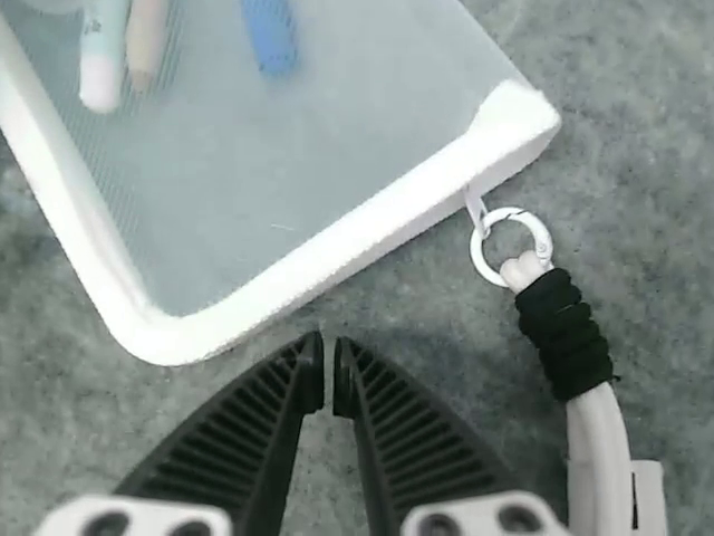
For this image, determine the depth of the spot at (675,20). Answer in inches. Somewhere near 6.3 inches.
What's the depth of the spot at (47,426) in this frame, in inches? 5.4 inches, roughly.
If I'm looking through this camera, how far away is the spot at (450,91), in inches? Its depth is about 6.0 inches.
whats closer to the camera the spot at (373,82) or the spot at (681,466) That's the spot at (681,466).
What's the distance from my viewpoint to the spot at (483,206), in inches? It's 5.8 inches away.
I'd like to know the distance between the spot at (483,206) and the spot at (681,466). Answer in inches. roughly 3.4 inches
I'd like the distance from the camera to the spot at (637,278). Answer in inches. 5.6 inches, roughly.
